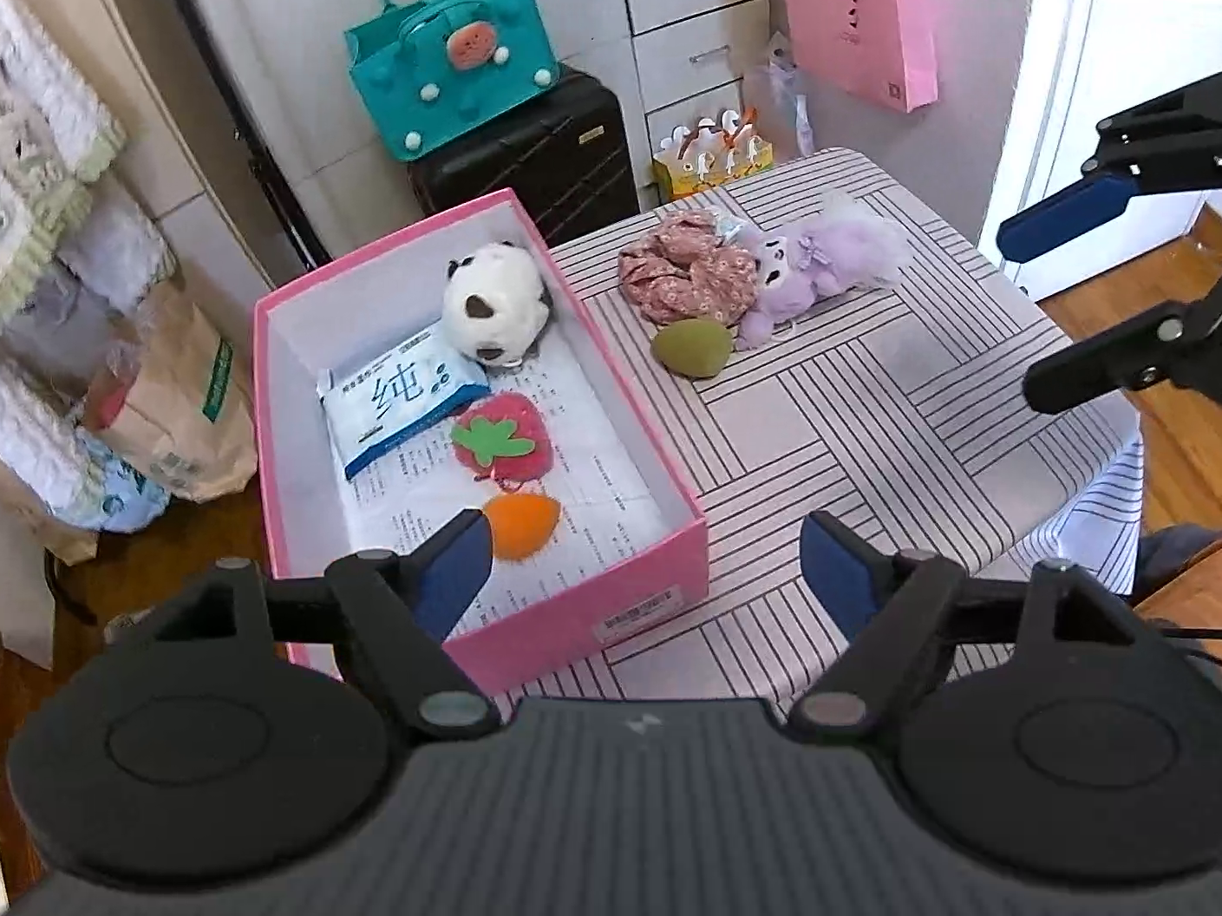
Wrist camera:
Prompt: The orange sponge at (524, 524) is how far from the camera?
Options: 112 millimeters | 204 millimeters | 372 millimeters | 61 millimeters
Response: 372 millimeters

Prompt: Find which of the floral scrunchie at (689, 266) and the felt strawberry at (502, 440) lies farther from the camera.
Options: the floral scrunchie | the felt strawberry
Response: the floral scrunchie

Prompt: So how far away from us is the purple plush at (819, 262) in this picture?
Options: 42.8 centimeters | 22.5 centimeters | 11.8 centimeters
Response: 42.8 centimeters

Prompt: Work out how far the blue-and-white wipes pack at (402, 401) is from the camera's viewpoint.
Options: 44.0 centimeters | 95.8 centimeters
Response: 44.0 centimeters

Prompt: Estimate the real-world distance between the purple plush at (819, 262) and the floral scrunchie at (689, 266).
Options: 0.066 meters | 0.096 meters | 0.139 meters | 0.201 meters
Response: 0.096 meters

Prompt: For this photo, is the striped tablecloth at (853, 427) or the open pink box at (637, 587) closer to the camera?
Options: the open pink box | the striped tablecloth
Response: the open pink box

